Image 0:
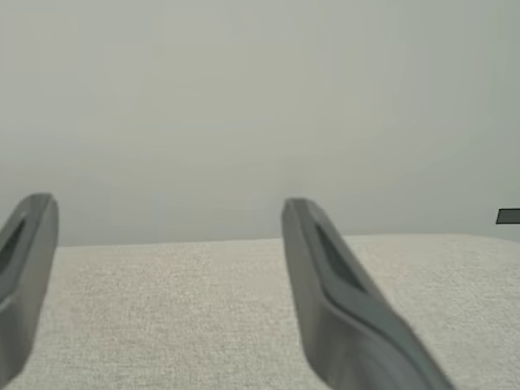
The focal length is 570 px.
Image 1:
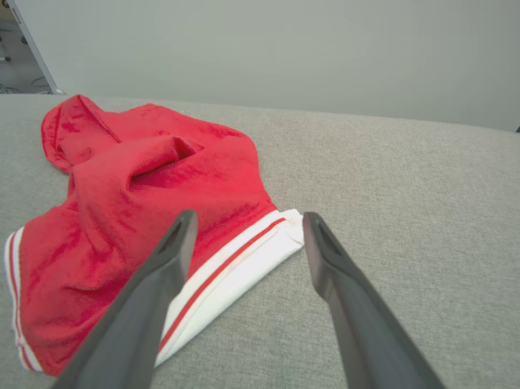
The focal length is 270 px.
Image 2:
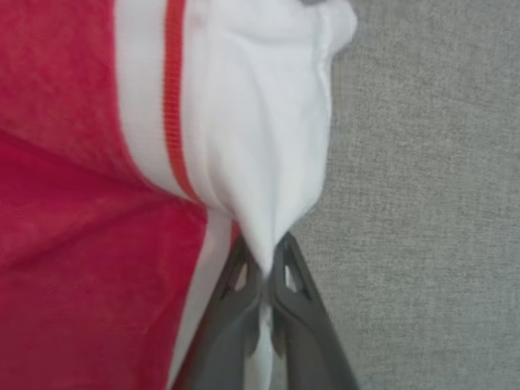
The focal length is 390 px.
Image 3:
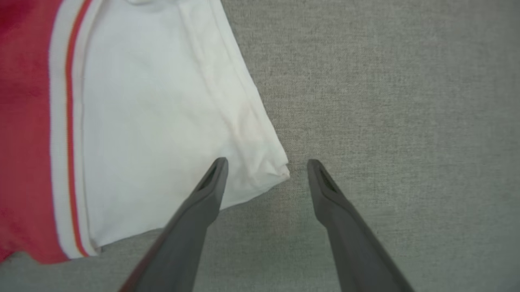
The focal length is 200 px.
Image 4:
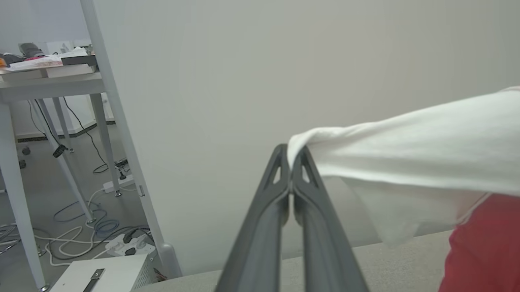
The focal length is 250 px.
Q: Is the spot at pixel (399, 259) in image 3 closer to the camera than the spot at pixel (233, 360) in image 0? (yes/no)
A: yes
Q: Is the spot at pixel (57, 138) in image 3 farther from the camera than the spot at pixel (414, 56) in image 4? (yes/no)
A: no
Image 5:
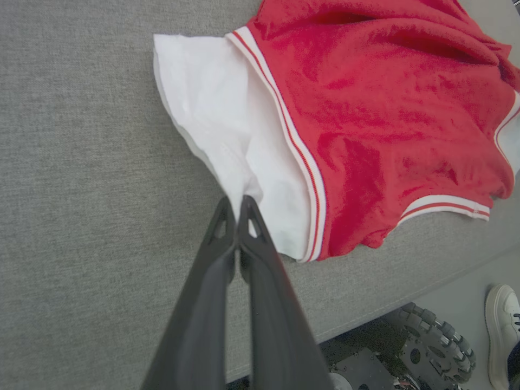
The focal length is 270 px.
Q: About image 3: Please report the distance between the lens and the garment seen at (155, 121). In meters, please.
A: about 0.105 m
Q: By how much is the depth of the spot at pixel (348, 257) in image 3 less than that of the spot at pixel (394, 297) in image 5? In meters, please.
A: 0.171 m
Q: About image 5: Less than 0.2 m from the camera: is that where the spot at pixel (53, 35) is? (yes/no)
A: yes
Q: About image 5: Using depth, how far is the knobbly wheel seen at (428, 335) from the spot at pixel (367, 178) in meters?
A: about 0.392 m
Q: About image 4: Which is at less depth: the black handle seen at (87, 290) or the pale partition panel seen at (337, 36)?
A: the pale partition panel
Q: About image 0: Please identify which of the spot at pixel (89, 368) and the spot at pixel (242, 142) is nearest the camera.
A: the spot at pixel (89, 368)
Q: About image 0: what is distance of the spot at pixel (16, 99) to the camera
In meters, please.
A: about 0.570 m
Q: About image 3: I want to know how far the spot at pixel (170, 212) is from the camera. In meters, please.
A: about 0.109 m
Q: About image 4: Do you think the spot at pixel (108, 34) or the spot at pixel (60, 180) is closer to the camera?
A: the spot at pixel (108, 34)
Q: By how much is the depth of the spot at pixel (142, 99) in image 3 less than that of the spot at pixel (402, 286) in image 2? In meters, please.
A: 0.036 m
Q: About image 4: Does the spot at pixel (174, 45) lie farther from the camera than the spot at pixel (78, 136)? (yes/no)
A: no
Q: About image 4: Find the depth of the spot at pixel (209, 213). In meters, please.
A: about 0.736 m
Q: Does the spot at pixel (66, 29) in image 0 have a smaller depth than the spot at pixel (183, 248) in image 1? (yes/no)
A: no
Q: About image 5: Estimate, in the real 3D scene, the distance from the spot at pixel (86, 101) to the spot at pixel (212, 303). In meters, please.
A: about 0.133 m
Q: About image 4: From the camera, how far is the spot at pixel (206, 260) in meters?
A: about 0.810 m
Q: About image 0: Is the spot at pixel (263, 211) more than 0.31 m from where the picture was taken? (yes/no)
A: yes
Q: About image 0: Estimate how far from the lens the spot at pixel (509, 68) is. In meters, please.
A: about 0.613 m
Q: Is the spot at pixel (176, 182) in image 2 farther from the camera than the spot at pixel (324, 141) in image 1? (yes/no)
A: no
